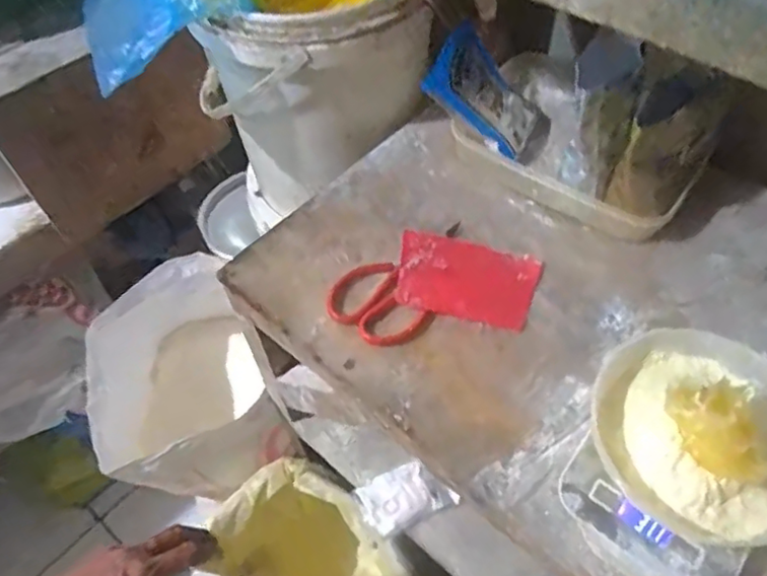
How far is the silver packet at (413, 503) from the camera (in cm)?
85.1
